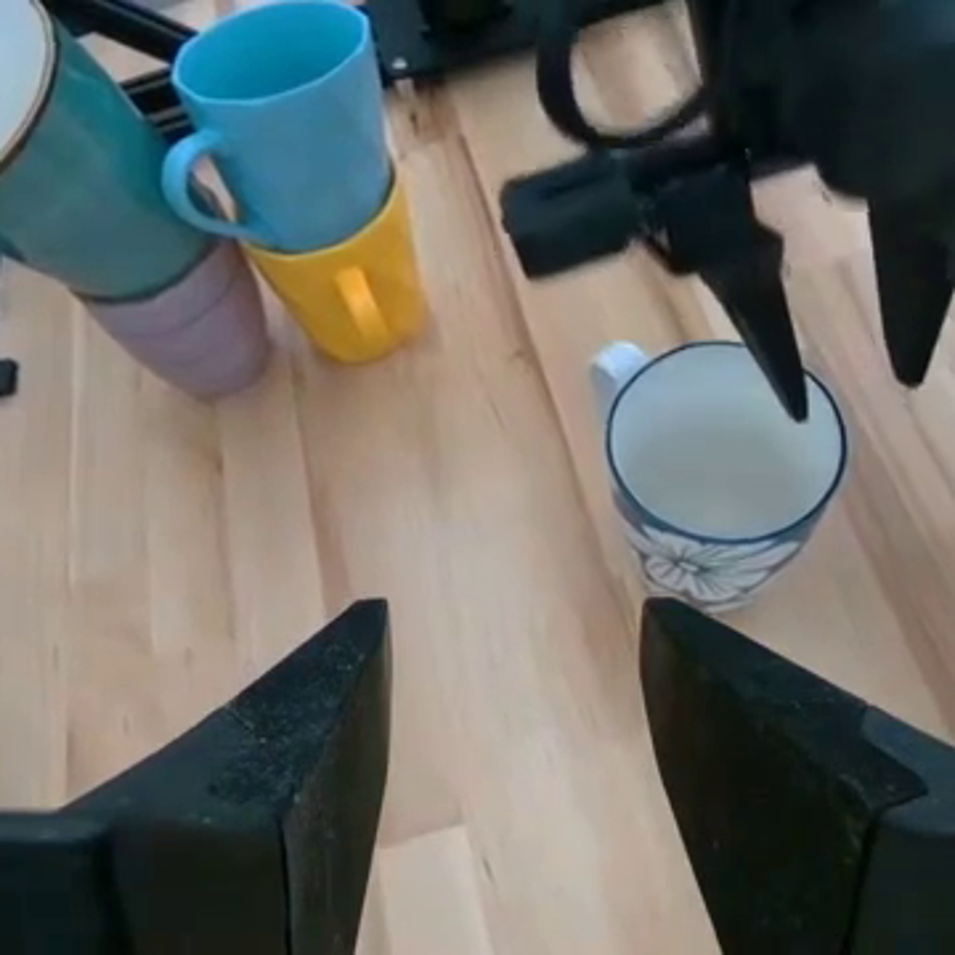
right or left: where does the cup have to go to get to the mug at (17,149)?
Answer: left
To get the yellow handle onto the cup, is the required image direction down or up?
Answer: up
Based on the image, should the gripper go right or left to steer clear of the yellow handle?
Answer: right
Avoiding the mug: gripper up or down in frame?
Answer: down
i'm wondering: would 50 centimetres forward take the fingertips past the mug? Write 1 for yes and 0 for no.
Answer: 1
